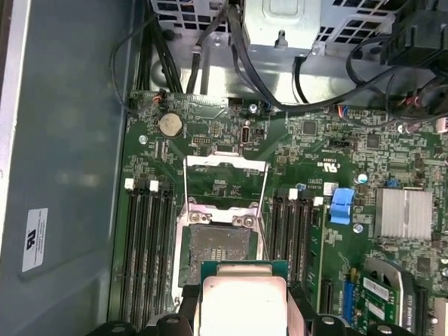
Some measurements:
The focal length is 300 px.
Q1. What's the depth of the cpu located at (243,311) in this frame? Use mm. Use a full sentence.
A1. The range from the camera to the cpu located at (243,311) is 143 millimetres.

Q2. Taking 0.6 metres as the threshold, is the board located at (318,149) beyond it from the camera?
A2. Nope.

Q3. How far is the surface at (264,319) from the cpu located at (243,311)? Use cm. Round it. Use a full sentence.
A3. A straight line from the surface at (264,319) to the cpu located at (243,311) would be 1 centimetre long.

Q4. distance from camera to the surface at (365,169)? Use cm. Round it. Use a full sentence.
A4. Measured from the camera, the surface at (365,169) is 26 centimetres away.

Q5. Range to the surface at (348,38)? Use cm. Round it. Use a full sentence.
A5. In this image, the depth of the surface at (348,38) is roughly 27 centimetres.

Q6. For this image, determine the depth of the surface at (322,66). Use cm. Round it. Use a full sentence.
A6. The camera is separated from the surface at (322,66) by 29 centimetres.

